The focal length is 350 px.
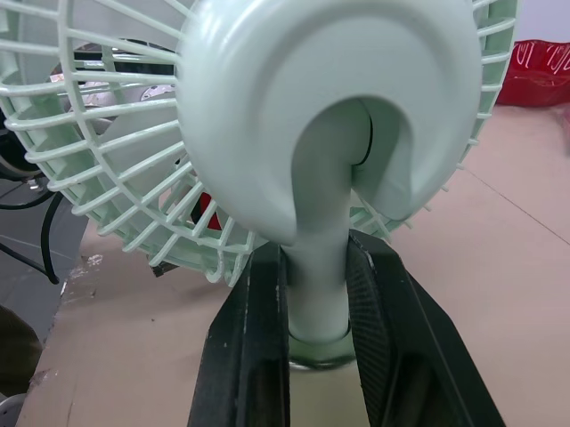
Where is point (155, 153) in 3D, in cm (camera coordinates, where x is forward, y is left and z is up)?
(8.3, 3.1, 1.5)

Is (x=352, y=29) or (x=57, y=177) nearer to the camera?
(x=352, y=29)

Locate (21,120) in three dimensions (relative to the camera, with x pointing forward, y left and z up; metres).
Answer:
(0.073, 0.055, 0.020)

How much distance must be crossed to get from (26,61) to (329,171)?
0.066 meters

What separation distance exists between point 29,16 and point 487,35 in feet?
0.336

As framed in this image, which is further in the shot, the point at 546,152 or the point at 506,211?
the point at 546,152

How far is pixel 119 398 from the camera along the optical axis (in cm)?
19.3

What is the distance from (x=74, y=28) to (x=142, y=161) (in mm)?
28

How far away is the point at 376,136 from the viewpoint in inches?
2.49

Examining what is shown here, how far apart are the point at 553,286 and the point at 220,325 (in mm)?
246

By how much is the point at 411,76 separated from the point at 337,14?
0.049ft

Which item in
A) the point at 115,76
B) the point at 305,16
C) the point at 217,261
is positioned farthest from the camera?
the point at 217,261

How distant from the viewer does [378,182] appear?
0.221 feet

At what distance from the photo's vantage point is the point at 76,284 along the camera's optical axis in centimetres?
27.3

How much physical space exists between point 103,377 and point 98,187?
174mm

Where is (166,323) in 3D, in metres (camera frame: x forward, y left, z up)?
(0.233, 0.080, -0.073)

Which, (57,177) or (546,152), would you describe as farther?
(546,152)

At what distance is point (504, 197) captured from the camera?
12.09 inches

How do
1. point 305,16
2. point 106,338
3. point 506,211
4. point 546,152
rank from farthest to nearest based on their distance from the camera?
point 546,152, point 506,211, point 106,338, point 305,16

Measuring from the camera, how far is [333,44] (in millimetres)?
53

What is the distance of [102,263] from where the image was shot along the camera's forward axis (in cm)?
28.9

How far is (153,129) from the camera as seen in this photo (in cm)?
7.7

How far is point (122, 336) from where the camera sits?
8.95 inches
